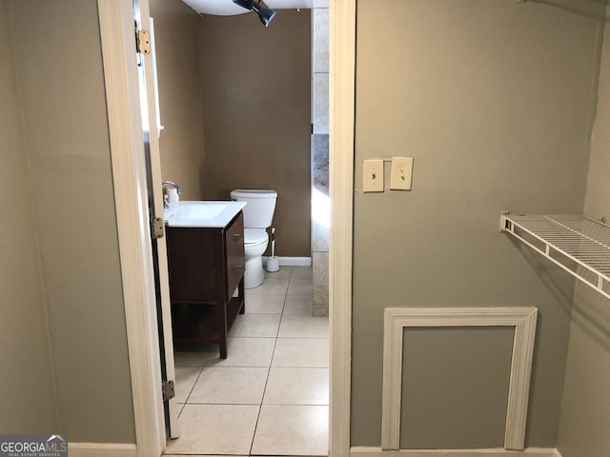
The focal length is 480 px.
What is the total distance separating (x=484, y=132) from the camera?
5.76ft

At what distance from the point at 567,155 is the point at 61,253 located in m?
1.95

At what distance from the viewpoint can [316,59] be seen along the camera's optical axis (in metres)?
3.24

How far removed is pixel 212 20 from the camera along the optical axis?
4.42 metres

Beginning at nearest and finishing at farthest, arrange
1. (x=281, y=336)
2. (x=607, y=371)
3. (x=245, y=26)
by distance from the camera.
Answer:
(x=607, y=371), (x=281, y=336), (x=245, y=26)

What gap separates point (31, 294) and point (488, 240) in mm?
1760

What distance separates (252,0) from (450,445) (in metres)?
3.11

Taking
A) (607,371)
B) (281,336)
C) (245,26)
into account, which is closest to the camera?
(607,371)

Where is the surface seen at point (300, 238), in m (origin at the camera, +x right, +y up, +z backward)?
(-0.04, -0.10, -4.84)

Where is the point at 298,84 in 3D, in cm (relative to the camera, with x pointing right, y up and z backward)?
(-6, 135, -452)

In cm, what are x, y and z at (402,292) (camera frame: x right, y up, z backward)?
(38, -25, -188)

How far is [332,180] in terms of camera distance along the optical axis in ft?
5.86

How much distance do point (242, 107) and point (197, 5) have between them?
95cm

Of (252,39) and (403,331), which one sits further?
(252,39)

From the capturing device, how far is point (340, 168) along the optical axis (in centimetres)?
176

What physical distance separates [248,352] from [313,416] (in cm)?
79

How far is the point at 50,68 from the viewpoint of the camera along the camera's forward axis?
1.76 meters

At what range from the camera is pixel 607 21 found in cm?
166

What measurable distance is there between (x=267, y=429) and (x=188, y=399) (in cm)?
51

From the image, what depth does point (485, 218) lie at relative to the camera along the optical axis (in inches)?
71.6

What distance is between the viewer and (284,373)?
2795mm

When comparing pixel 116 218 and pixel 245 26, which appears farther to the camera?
pixel 245 26
